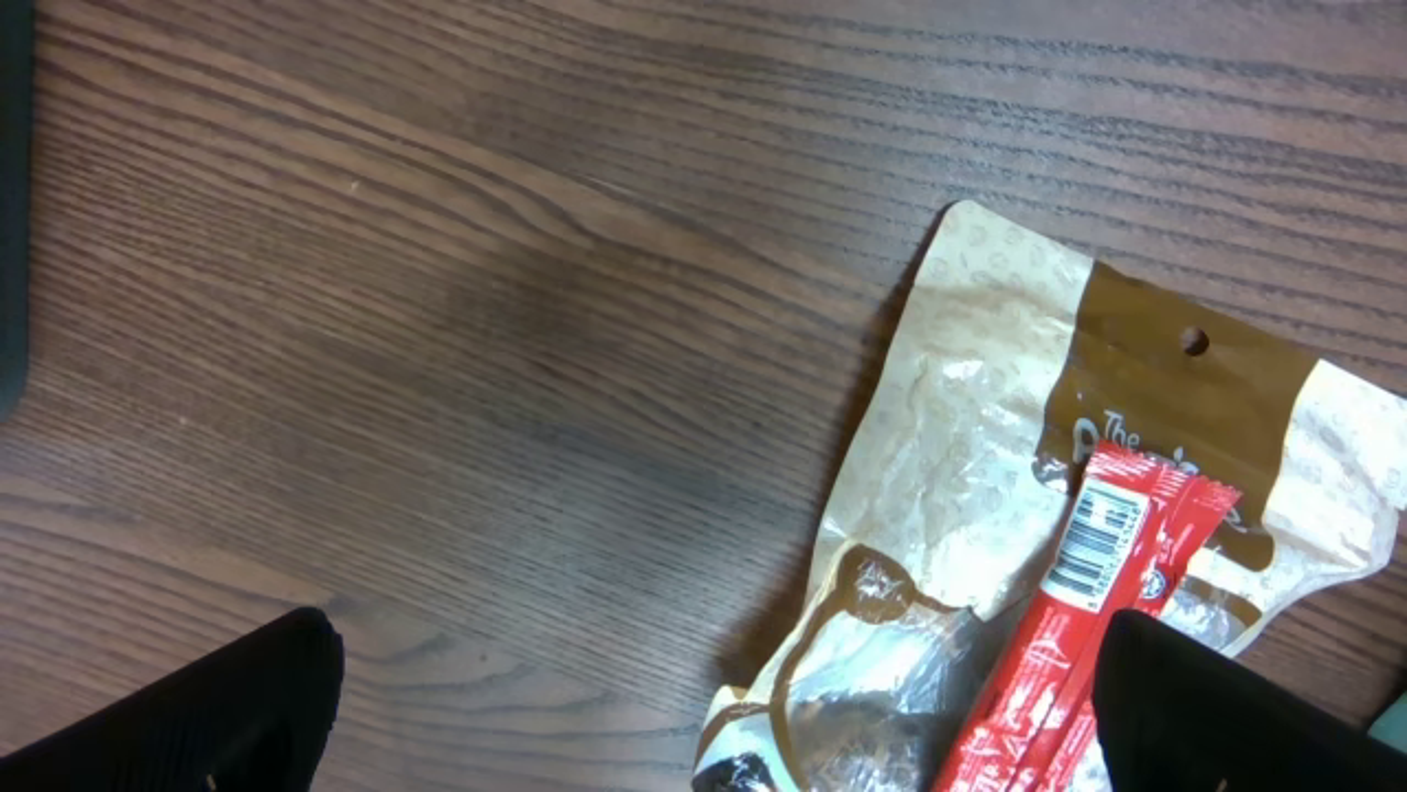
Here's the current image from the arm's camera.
What's the end-to-end length of the barcode? 3.2 cm
From where this photo was taken, how far away is the red stick pack? 17.5 cm
